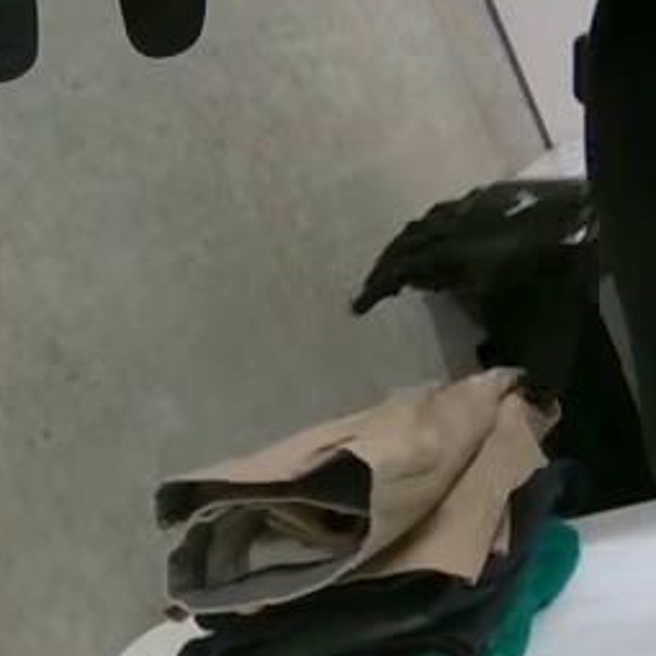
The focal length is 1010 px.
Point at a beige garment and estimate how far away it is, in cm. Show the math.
Location: (299, 515)
Opposite edges: (181, 542), (545, 460)
Size in the image = √((545 − 181)² + (542 − 460)²) = 373 px
True size ≈ 22.1 cm
Depth = focal length × true size ÷ size in the image = 1010 × 22.1 ÷ 373 = 59.8 cm
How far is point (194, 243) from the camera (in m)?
1.217
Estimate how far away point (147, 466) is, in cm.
103.9
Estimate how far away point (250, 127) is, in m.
1.401
